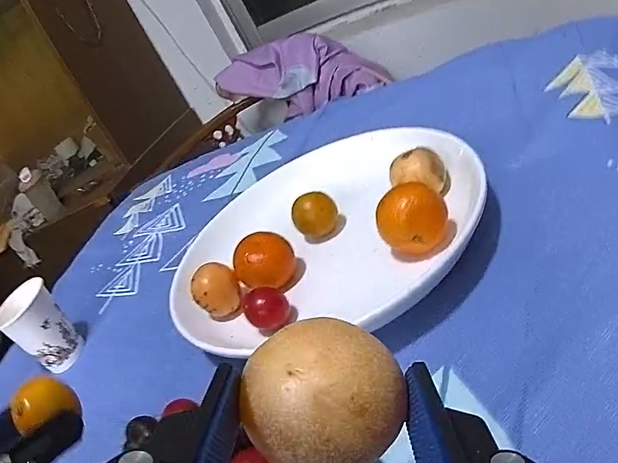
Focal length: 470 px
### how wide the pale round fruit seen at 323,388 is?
42 millimetres

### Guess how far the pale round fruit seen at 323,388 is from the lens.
108 millimetres

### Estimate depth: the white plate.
325 millimetres

